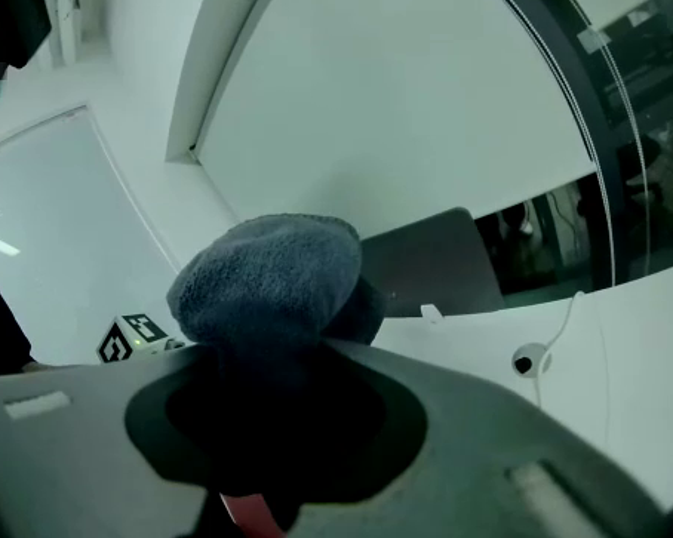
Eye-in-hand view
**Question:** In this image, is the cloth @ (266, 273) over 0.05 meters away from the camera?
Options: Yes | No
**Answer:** Yes

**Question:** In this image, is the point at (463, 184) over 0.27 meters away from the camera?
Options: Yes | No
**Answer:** Yes

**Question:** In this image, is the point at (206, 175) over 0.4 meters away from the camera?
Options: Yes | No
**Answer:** Yes

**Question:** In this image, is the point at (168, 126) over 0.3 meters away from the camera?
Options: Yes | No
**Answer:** Yes

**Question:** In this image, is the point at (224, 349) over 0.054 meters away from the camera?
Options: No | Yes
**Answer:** Yes

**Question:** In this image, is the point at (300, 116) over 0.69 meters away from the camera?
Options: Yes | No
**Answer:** No

